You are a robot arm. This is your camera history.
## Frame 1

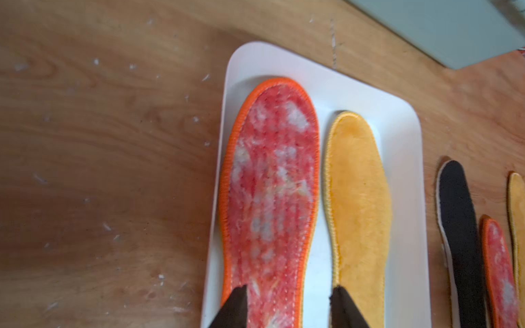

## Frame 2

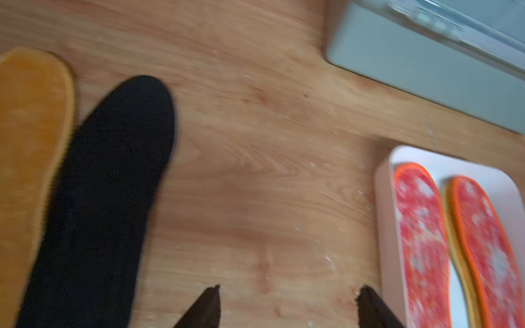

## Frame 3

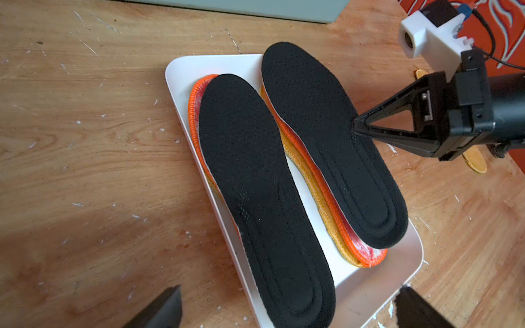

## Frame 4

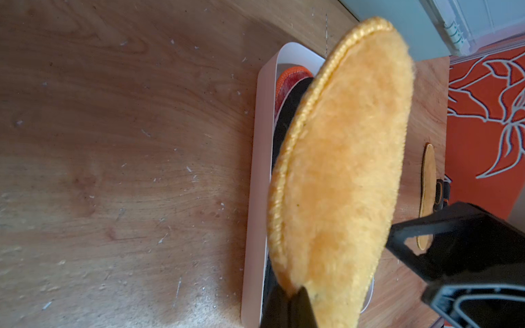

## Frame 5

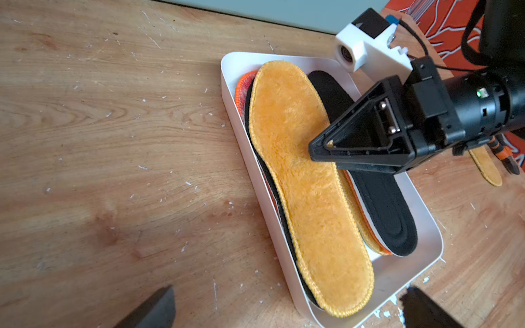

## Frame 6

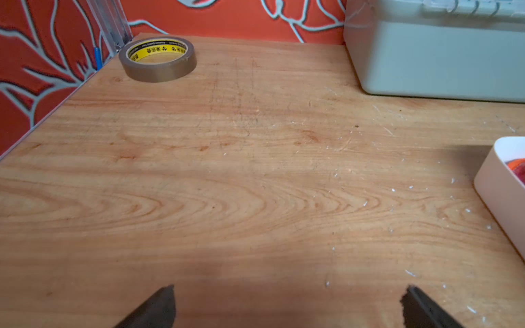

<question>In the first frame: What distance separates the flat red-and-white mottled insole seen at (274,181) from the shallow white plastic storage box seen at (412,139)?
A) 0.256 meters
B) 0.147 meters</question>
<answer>B) 0.147 meters</answer>
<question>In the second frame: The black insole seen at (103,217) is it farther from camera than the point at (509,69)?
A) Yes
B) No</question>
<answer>B) No</answer>
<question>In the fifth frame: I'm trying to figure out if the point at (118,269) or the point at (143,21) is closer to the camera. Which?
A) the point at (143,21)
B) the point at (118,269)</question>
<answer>B) the point at (118,269)</answer>
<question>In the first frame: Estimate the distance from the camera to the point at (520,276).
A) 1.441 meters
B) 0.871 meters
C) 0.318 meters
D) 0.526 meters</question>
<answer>C) 0.318 meters</answer>
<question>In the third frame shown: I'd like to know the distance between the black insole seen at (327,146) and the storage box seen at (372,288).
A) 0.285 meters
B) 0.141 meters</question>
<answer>B) 0.141 meters</answer>
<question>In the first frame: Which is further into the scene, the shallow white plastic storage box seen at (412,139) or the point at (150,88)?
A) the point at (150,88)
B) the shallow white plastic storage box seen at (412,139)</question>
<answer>B) the shallow white plastic storage box seen at (412,139)</answer>
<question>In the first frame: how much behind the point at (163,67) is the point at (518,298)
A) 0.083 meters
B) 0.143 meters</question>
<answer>B) 0.143 meters</answer>
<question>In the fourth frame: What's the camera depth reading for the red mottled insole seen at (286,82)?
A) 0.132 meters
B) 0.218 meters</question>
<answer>B) 0.218 meters</answer>
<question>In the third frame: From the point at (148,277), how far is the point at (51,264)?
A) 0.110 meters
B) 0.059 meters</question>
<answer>B) 0.059 meters</answer>
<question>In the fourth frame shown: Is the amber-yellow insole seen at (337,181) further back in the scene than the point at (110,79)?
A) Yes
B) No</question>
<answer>B) No</answer>
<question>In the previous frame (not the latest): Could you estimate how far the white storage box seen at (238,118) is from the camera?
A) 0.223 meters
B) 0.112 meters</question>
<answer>A) 0.223 meters</answer>
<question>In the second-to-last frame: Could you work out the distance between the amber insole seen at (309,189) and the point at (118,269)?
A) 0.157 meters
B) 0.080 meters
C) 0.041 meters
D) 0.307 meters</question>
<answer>A) 0.157 meters</answer>
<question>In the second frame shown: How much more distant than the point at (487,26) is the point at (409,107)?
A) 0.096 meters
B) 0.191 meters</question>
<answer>A) 0.096 meters</answer>
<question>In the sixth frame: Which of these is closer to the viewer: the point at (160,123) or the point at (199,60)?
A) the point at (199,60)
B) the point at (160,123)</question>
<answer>B) the point at (160,123)</answer>
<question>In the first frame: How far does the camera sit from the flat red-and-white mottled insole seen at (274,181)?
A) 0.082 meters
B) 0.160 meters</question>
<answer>B) 0.160 meters</answer>
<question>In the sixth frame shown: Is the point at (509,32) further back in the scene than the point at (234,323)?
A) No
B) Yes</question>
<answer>B) Yes</answer>
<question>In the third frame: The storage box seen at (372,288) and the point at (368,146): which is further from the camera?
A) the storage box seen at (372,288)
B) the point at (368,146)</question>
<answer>B) the point at (368,146)</answer>
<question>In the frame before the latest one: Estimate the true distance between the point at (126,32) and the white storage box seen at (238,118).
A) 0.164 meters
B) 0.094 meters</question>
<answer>A) 0.164 meters</answer>
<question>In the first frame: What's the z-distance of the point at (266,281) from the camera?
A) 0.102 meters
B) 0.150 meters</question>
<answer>B) 0.150 meters</answer>
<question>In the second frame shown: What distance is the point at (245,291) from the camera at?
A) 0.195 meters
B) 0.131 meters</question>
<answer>A) 0.195 meters</answer>
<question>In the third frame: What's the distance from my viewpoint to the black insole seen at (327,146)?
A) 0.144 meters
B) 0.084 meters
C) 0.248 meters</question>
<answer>C) 0.248 meters</answer>
